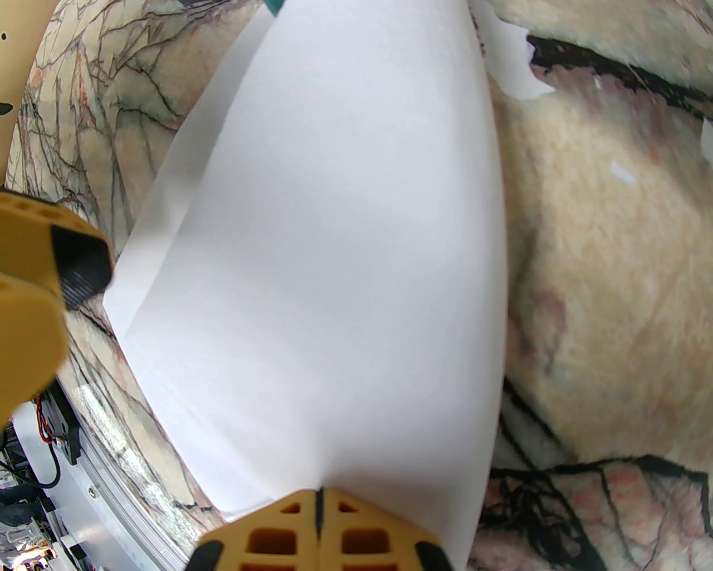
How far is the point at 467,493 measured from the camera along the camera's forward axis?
0.236 feet

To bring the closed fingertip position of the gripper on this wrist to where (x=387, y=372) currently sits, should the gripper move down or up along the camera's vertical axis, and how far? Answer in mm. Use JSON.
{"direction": "up", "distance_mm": 30}

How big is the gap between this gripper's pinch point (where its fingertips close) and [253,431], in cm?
2.9

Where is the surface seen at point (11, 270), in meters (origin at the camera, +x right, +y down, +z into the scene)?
(-0.098, -0.006, 0.085)

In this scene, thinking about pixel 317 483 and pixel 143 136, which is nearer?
pixel 317 483

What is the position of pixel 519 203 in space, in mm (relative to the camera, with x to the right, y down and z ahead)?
(39, -17, 65)

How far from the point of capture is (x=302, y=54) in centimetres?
8.3

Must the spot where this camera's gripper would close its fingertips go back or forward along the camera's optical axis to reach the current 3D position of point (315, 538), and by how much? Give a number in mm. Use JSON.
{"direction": "back", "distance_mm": 28}

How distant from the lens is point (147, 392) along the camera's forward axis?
145mm

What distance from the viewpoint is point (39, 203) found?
0.322 feet

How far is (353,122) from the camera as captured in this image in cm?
7.8

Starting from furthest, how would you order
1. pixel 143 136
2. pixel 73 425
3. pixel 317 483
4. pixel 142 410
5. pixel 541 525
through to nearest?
pixel 73 425 → pixel 142 410 → pixel 143 136 → pixel 317 483 → pixel 541 525

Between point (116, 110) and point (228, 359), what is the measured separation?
0.129 m

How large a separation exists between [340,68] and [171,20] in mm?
99

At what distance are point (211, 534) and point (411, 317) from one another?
0.062 metres

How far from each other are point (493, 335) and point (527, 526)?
0.054m

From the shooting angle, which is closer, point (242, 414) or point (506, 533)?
point (506, 533)

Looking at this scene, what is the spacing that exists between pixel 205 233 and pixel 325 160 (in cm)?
4.6

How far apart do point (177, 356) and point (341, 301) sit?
0.233 ft

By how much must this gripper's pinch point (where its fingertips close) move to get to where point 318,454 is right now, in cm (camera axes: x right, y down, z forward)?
(-0.3, -0.5, 0.2)

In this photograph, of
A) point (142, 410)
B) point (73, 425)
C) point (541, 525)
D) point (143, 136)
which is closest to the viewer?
point (541, 525)

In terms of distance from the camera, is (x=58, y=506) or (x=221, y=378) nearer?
(x=221, y=378)

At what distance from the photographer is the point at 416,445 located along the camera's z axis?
0.252ft

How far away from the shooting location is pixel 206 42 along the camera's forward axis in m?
0.104

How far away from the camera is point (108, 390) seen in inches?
6.69

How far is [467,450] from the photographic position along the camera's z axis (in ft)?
0.234

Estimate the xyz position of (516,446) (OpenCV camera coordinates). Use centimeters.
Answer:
(4.4, 3.5, 7.0)
